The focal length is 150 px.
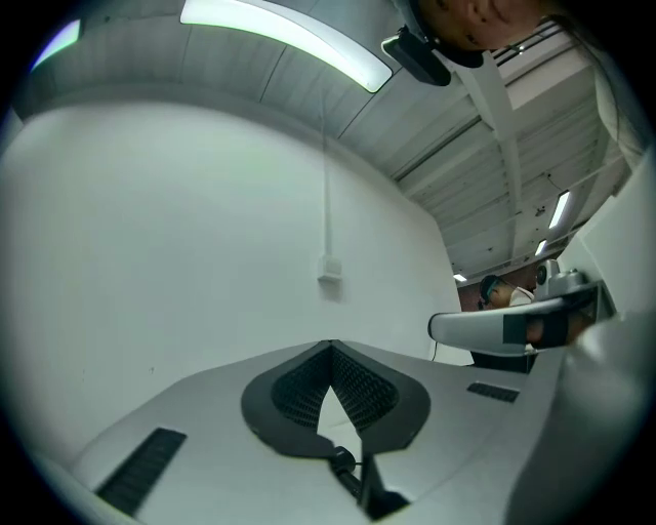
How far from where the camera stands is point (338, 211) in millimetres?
762

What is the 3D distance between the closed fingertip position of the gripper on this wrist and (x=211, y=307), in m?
0.401

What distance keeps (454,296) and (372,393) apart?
1939 mm

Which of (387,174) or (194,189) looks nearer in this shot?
(194,189)

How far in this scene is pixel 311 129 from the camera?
968 millimetres

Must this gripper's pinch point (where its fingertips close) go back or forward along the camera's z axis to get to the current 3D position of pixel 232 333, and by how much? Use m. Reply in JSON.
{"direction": "forward", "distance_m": 0.245}

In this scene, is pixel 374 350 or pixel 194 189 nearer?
pixel 374 350

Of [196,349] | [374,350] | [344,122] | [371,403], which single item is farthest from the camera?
[344,122]

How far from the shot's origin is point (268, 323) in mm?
416

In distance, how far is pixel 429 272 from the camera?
1.168 meters

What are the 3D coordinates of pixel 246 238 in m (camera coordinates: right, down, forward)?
(-0.262, -0.082, 0.466)

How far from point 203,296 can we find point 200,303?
18mm

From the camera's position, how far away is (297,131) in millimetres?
865

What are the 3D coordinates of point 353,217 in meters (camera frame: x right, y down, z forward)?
(0.139, -0.247, 0.811)

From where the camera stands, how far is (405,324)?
0.750 m

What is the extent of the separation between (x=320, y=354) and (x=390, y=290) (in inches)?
29.97

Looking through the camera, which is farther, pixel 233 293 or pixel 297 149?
pixel 297 149

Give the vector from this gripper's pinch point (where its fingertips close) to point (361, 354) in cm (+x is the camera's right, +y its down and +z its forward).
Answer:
(1.3, 0.3, -2.3)

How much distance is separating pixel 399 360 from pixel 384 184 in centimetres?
152.7

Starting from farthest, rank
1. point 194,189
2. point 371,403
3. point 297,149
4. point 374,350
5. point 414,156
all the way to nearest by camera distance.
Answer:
point 414,156, point 297,149, point 194,189, point 374,350, point 371,403

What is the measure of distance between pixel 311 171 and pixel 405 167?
1.179 meters

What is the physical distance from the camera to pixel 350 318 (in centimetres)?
57.4

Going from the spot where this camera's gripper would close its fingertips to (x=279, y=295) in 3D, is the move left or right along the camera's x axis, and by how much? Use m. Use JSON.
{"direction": "left", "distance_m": 0.157}

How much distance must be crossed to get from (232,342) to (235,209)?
16.63 inches

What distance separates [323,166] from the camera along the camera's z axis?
84.7 cm

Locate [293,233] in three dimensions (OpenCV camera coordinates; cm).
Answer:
(-12.7, -11.5, 57.1)

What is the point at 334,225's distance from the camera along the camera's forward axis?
71.0 cm
